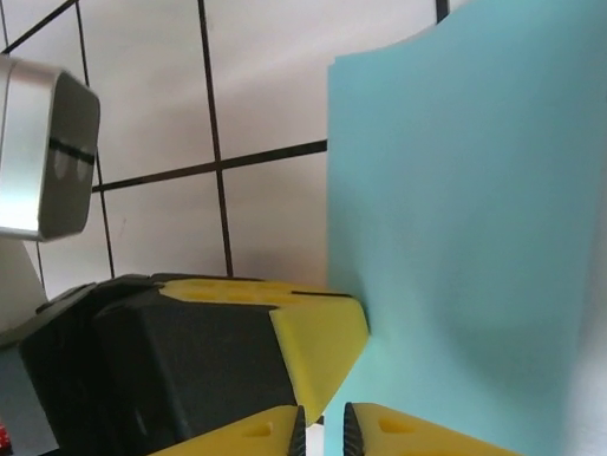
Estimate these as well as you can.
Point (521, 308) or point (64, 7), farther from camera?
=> Point (64, 7)
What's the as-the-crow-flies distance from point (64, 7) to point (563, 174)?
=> Approximately 0.269 m
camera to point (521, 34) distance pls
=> Approximately 0.117 m
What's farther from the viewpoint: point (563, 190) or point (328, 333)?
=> Point (328, 333)
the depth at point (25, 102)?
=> Approximately 0.108 m
